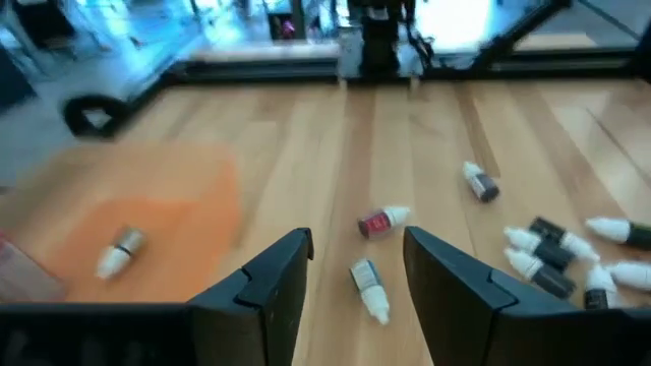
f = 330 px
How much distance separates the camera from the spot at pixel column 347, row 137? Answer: Approximately 40.6 centimeters.
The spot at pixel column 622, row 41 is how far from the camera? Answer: It's 48.3 centimeters away.
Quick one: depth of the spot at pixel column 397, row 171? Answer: The camera is 35.2 centimeters from the spot at pixel column 397, row 171.
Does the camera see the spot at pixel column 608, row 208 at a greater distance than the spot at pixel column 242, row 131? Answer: no
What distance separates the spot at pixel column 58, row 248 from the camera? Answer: 31.1 centimeters from the camera.
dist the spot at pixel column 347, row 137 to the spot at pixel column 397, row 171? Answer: About 8.5 centimeters apart.
